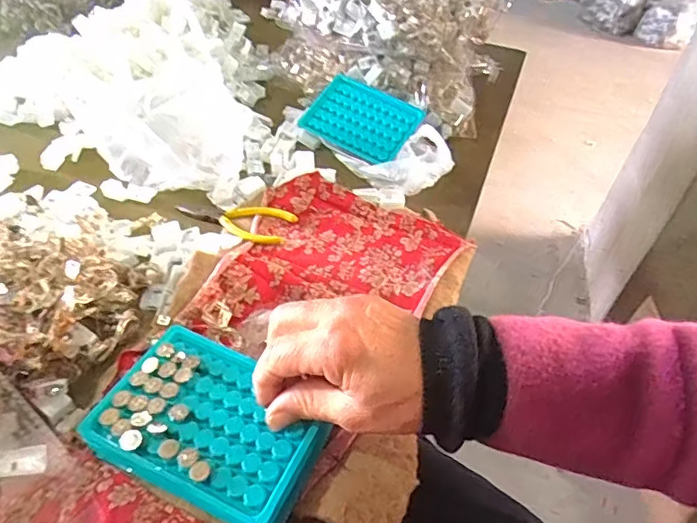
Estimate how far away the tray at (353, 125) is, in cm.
63.6
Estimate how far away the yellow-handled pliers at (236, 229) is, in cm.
52.4
